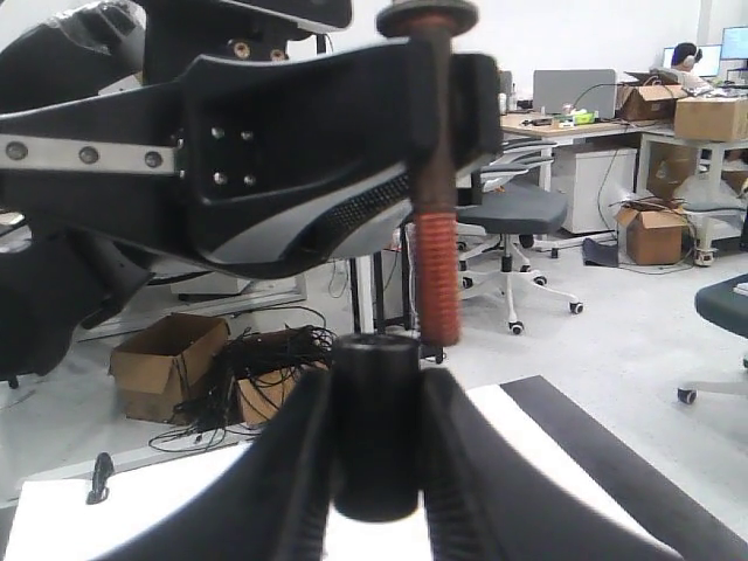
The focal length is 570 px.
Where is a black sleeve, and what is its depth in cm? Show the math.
Location: (374, 434)
Edges: (376, 333), (376, 521)
Size in pixels = 521 - 333 = 188 px
Actual size ≈ 3.4 cm
Distance from the camera = focal length * actual size / size in pixels = 570 * 3.4 / 188 = 10.3 cm
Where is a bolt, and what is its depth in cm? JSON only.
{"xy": [438, 246], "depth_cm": 10.6}
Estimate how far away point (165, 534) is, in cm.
6.4
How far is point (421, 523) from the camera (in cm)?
58.3
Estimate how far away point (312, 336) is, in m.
2.22
